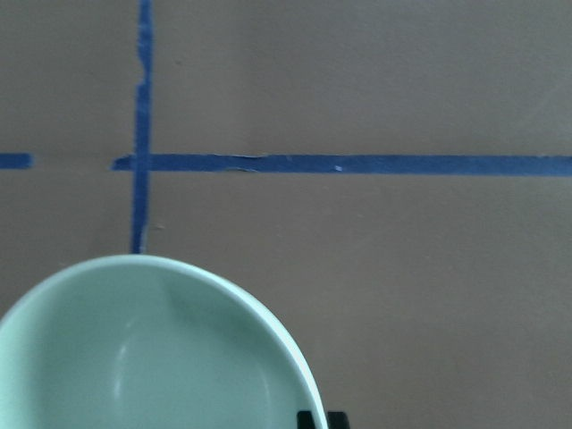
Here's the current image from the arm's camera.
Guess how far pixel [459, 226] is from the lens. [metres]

around 0.211 meters

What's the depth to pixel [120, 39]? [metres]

around 0.245 meters

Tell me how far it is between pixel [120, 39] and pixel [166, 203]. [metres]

around 0.102 meters

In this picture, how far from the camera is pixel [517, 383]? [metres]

around 0.205 meters

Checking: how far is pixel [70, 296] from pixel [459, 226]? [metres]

around 0.189 meters

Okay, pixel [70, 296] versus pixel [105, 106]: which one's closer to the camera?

pixel [70, 296]

